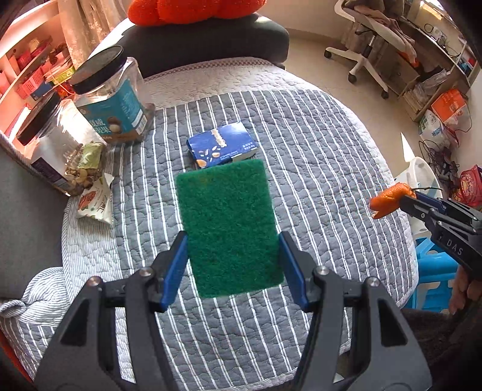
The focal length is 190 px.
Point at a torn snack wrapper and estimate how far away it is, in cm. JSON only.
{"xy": [96, 201], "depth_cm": 23.2}
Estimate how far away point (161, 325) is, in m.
0.18
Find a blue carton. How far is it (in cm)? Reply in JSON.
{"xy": [221, 147], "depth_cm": 26.3}
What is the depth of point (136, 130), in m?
0.26
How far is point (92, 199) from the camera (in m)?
0.23
